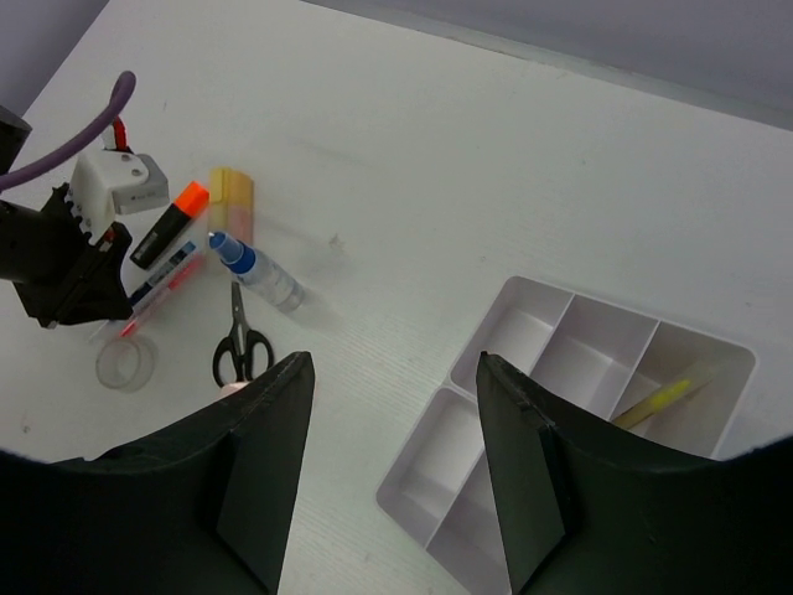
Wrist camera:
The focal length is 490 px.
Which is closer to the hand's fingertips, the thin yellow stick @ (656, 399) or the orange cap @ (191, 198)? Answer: thin yellow stick
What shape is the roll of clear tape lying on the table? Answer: It is round, like a ring.
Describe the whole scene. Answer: A pale tabletop holds a cluster of stationery on the left, including scissors, pens, a marker and a small bottle with a blue top. A divided tray sits at the lower right with a yellow item in one section. Dark gripper fingers reach in from the bottom, and part of another robot arm shows at the left.
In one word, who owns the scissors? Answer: Unknown
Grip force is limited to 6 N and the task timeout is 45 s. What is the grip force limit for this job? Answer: The grip force limit is 6 N.
